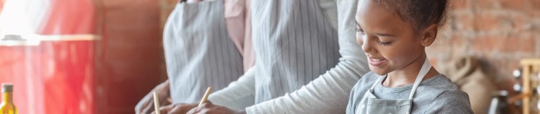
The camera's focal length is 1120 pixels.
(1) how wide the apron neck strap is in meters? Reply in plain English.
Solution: Probably around 0.02m.
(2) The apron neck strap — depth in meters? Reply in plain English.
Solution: The apron neck strap sits about 2.87m away.
